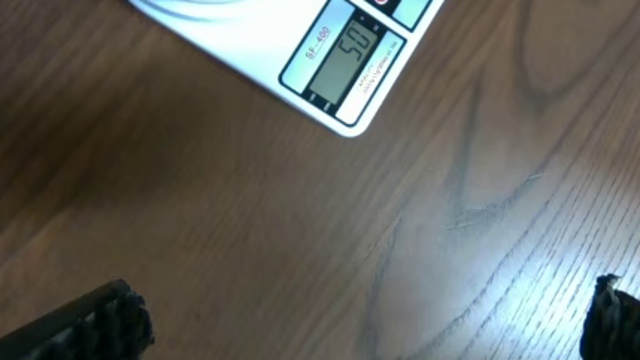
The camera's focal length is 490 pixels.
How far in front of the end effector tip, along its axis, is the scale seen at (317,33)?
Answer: About 23 centimetres.
